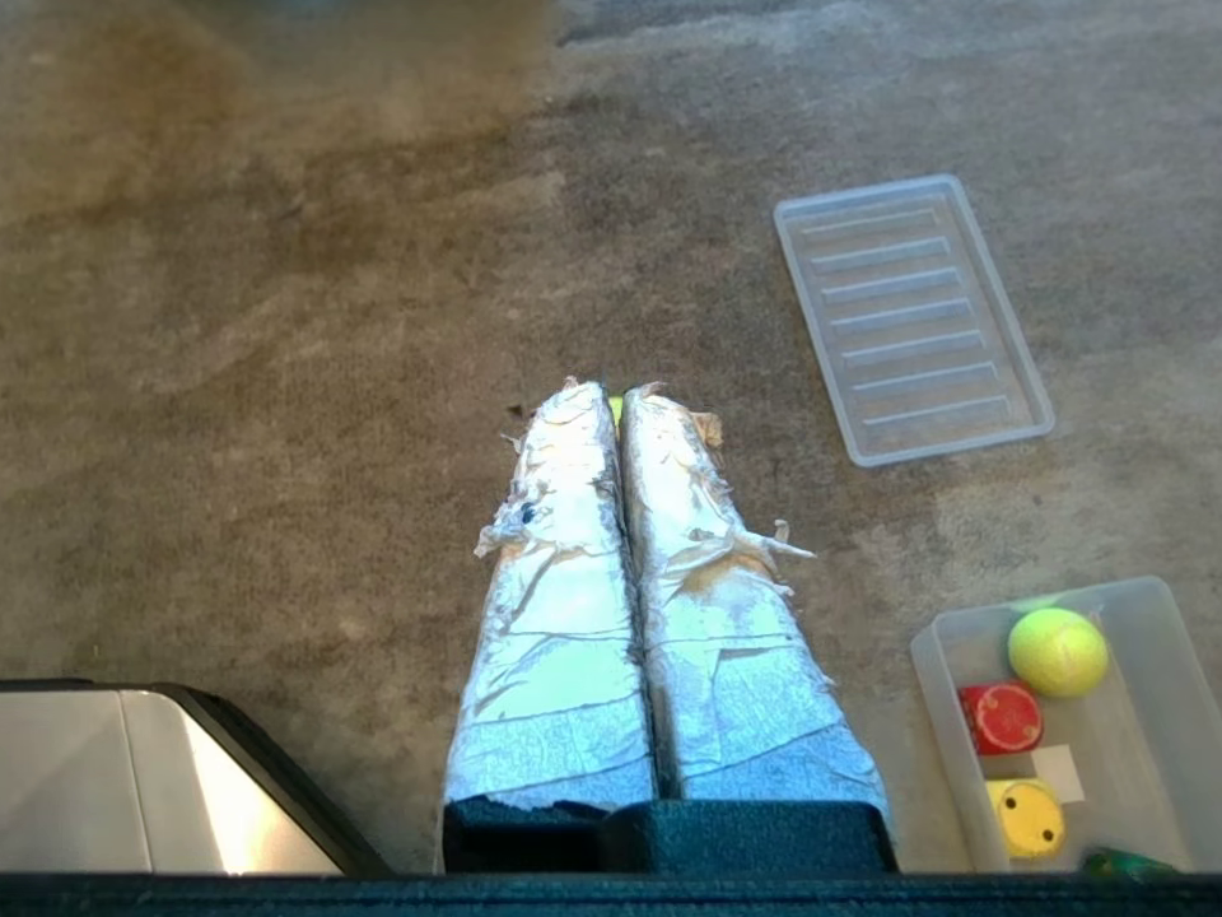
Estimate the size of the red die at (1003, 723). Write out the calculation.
Physical span ≈ 5.1 cm
Opposite edges: (999, 683), (1007, 754)
Apparent span = √((1007 − 999)² + (754 − 683)²) = 71 px
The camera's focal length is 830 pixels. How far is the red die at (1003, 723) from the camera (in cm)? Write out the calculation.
Distance = focal length × physical span / apparent span = 830 × 5.1 / 71 = 59.6 cm
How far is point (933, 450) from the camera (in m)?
0.728
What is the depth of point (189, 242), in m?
0.832
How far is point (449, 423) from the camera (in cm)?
75.8
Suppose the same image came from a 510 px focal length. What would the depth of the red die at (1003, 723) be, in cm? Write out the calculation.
Distance = focal length × physical span / apparent span = 510 × 5.1 / 71 = 36.6 cm
